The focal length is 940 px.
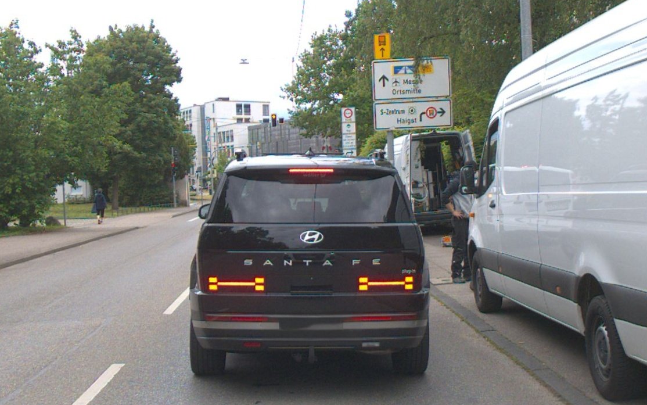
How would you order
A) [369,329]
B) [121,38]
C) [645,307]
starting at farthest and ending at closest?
[121,38] > [369,329] > [645,307]

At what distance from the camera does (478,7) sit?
21846mm

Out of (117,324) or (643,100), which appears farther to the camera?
(117,324)

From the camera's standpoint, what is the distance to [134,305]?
1189 centimetres

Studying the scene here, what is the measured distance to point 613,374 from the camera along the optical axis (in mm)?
6605

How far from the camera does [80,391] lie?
22.5ft

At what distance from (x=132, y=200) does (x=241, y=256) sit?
68287 mm

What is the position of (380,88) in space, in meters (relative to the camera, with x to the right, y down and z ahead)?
(1.47, -2.82, 24.13)

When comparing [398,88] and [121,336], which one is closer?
[121,336]

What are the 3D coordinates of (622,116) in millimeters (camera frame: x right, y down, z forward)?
(1943, -532, 6108)

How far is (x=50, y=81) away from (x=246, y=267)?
28317 millimetres

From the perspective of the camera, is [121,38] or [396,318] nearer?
[396,318]

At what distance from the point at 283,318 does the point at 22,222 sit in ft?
107

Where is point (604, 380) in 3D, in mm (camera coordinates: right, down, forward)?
(1982, 1199, 6657)

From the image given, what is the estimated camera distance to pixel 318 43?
6223cm

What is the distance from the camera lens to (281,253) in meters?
6.60

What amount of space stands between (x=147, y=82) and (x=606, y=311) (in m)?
55.2

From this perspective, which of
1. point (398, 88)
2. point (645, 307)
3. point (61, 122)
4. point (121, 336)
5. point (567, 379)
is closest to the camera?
point (645, 307)

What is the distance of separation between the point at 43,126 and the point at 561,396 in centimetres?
2913

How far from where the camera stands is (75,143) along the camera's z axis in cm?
3607

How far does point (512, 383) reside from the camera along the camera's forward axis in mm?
7273

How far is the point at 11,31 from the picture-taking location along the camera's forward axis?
32.6m

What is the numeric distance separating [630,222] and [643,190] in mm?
265
